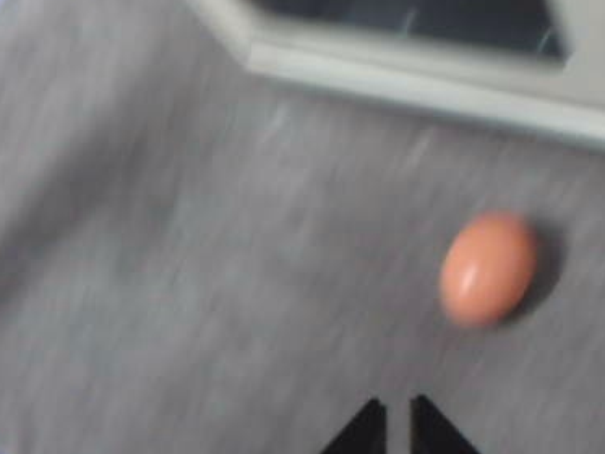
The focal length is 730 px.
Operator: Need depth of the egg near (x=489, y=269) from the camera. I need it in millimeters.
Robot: ~337 millimeters
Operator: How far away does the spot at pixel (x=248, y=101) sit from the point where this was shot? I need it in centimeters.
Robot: ~55.1 centimeters
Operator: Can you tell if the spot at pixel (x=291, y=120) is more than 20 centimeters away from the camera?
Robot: yes
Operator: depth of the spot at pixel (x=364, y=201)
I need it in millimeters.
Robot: ~445 millimeters
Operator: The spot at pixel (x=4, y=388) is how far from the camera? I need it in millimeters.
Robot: ~511 millimeters
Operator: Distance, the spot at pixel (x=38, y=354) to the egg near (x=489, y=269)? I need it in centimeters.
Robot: ~32.3 centimeters
